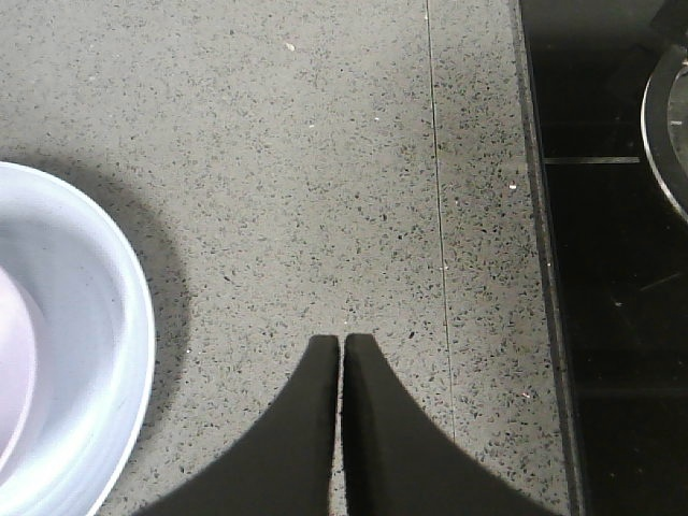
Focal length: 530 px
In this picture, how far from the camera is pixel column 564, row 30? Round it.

Maybe 34 centimeters.

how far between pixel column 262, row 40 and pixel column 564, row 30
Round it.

Close to 20 centimeters.

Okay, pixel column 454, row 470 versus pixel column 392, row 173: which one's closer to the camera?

The nearer one is pixel column 454, row 470.

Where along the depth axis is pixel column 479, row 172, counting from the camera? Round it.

Roughly 32 centimeters from the viewpoint.

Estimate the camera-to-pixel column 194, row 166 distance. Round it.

Roughly 32 centimeters.

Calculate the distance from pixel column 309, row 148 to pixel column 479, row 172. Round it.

Best guess: 10 centimeters.

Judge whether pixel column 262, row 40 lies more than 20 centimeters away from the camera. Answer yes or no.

yes

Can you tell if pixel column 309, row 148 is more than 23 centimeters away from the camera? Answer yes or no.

yes

